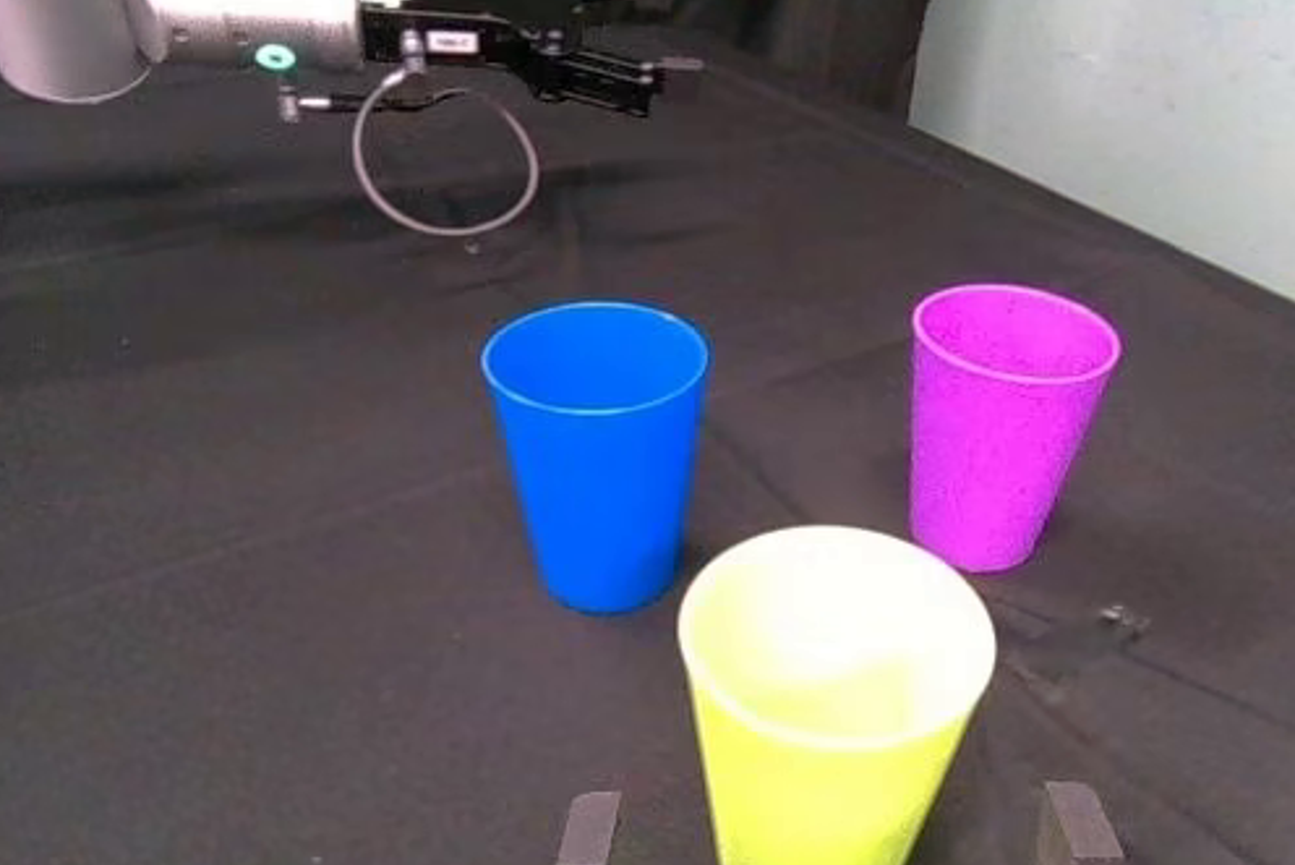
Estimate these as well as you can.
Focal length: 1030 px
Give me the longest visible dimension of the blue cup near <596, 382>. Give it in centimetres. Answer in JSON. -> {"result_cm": 9.2}
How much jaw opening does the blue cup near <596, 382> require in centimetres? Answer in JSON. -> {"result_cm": 5.4}
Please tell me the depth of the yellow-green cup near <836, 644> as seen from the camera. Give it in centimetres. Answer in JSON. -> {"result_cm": 23.7}
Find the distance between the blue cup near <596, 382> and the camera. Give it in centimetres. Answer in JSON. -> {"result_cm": 32.8}
